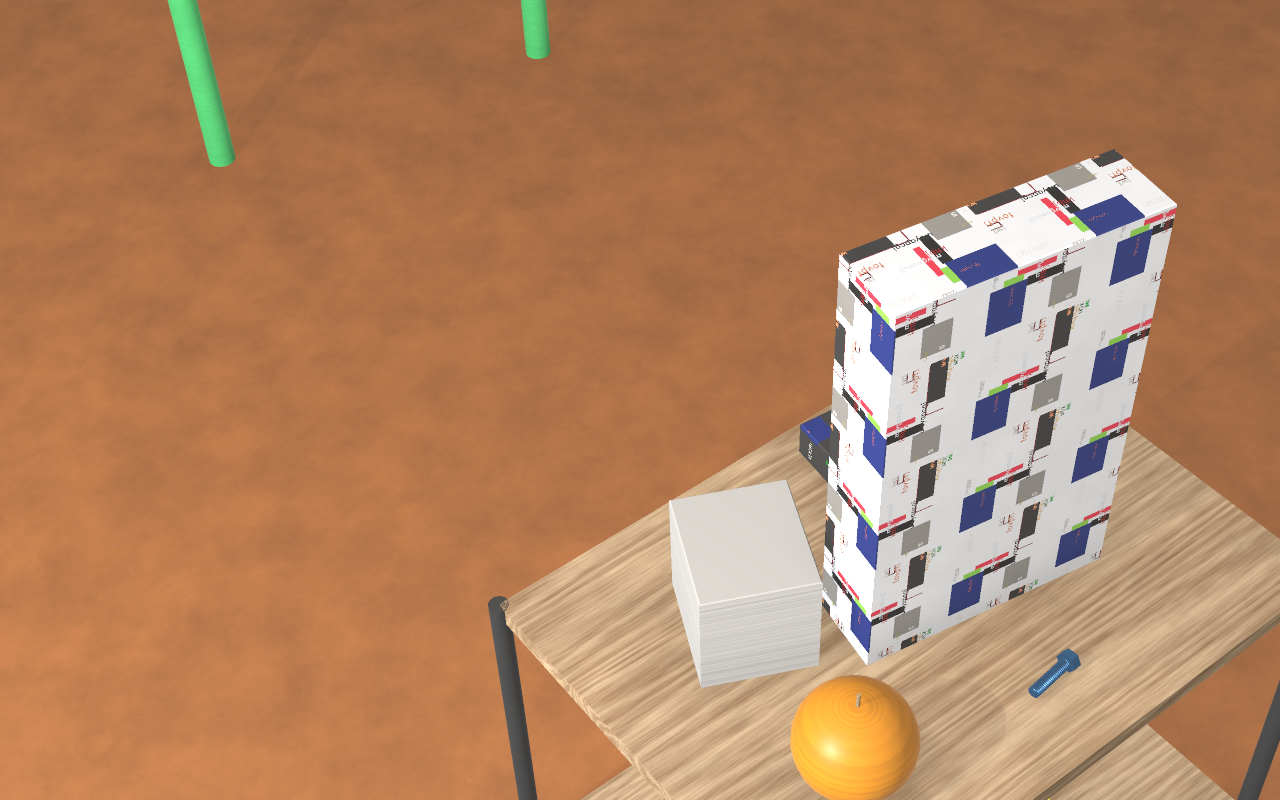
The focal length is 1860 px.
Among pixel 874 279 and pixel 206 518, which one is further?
pixel 206 518

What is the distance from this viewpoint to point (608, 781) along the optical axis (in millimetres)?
1428

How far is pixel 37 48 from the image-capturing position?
7.105ft

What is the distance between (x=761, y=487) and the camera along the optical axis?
45.31 inches

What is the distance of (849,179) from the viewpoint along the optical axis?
1942 millimetres

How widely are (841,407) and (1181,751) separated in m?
0.570

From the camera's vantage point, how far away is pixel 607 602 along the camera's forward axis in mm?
1198

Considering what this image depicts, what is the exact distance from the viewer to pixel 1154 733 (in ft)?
4.720

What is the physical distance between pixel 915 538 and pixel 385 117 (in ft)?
3.704

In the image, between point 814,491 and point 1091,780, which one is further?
point 1091,780

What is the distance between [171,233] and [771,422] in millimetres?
673

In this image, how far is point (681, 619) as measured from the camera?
46.71 inches

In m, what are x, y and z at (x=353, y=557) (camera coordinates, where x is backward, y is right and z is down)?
(-1.611, -0.249, 0.137)

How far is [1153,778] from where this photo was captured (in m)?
1.411

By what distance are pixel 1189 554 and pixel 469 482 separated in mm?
688

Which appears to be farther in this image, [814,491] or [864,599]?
[814,491]

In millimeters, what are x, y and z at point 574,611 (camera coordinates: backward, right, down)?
(-1194, -42, 136)
